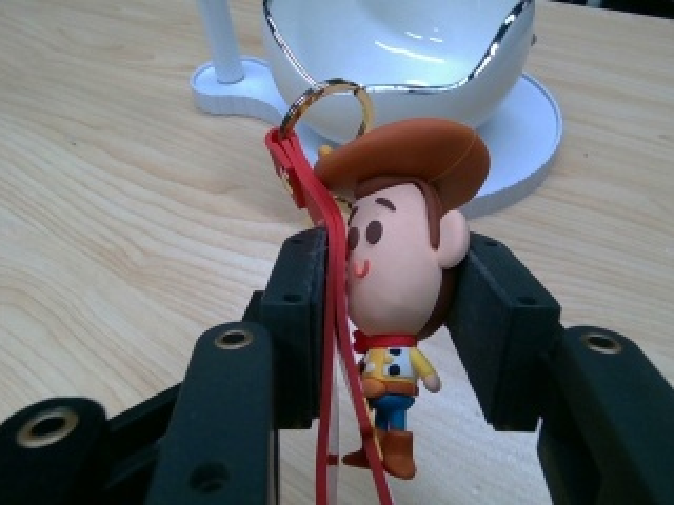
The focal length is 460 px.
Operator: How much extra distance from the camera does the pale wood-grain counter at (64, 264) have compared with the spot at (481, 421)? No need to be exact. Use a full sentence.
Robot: The extra depth of the pale wood-grain counter at (64, 264) over the spot at (481, 421) is 73 millimeters.
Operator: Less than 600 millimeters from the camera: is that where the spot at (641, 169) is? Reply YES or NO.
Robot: YES
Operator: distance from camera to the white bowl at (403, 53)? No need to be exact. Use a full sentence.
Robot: The white bowl at (403, 53) is at a depth of 280 millimeters.
